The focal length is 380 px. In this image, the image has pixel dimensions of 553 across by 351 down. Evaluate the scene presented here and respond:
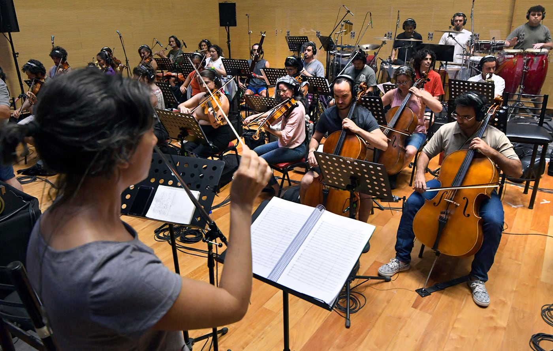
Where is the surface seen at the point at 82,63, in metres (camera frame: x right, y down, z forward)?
(-4.59, -2.66, 8.97)

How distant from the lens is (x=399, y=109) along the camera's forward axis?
3.81m

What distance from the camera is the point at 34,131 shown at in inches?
28.5

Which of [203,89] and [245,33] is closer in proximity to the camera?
[203,89]

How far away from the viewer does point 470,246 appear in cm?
255

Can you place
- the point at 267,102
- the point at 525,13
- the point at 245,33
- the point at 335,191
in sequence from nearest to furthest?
1. the point at 335,191
2. the point at 267,102
3. the point at 525,13
4. the point at 245,33

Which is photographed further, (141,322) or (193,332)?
(193,332)

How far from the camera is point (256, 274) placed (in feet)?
4.74

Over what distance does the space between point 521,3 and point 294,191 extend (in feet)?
22.2

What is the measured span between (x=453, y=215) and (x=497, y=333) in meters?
0.76

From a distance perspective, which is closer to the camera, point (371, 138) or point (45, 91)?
point (45, 91)

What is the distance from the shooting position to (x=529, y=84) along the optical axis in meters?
6.03

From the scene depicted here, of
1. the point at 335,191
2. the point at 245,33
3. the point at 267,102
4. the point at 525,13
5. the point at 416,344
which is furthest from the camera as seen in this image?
the point at 245,33

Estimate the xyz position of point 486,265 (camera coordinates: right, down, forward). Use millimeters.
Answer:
(1458, 628, 2641)

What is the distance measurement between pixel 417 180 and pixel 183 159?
1.72 meters

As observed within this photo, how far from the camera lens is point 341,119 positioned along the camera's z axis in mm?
3455

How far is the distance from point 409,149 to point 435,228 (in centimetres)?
160

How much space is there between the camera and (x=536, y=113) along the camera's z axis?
6.20 m

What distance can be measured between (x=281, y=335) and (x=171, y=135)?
265 centimetres

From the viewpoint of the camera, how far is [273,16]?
10953 mm

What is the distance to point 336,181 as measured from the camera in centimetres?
260

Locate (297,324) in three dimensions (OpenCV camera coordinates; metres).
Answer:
(0.13, 0.95, 2.43)

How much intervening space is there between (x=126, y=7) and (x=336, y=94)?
8.50 meters
